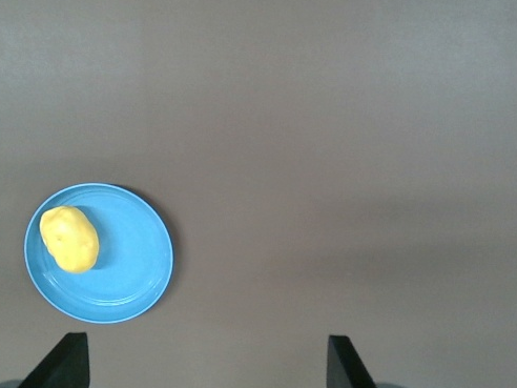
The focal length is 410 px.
Assuming the camera doesn't move, which way should the potato be pushed sideways so it sits in the horizontal centre of the image?
right
Does the potato span less than 8 centimeters in width? Return a boolean.
true
Move the plate at x=126, y=259, not the camera: which way, horizontally, gets it centred in the image?
right
